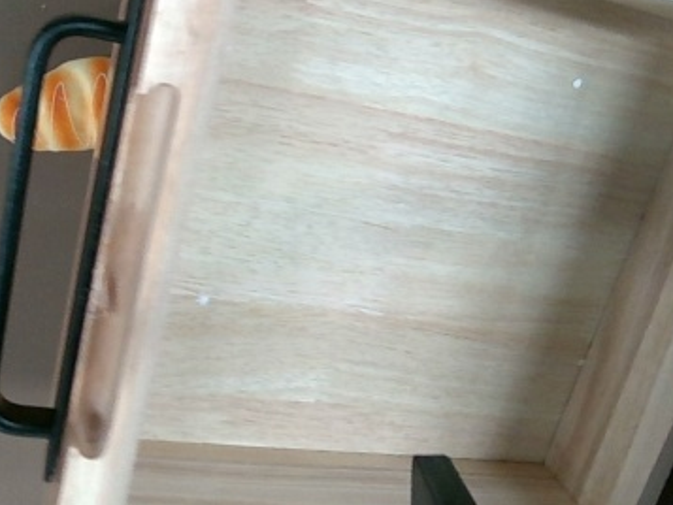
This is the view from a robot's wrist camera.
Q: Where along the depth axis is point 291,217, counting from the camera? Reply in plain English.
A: The distance between the camera and point 291,217 comes out to 13.7 inches.
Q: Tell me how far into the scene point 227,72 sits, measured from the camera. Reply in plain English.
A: Point 227,72 has a depth from the camera of 12.2 inches.
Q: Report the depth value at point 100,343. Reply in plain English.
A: Measured from the camera, point 100,343 is 9.7 inches away.
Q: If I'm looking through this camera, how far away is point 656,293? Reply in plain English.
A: Measured from the camera, point 656,293 is 15.9 inches away.
